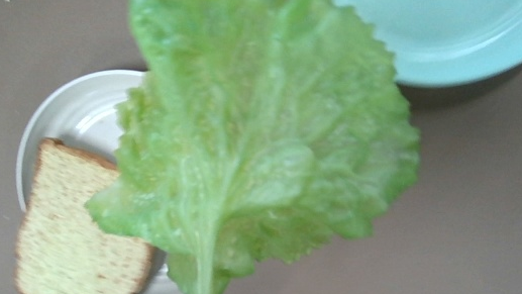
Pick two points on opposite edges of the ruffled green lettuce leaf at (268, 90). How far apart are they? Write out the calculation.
Real size ≈ 11.8 cm
Edges: (100, 226), (360, 18)
Apparent size = √((360 − 100)² + (226 − 18)²) = 333 px
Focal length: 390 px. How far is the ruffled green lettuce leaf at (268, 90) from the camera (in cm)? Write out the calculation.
Distance from the camera = focal length × real size ÷ apparent size = 390 × 11.8 ÷ 333 = 13.8 cm
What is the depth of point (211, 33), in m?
0.125
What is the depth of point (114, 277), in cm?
31.8
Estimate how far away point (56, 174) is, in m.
0.312
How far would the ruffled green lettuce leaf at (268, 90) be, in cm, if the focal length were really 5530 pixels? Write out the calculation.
Distance from the camera = focal length × real size ÷ apparent size = 5530 × 11.8 ÷ 333 = 196.0 cm
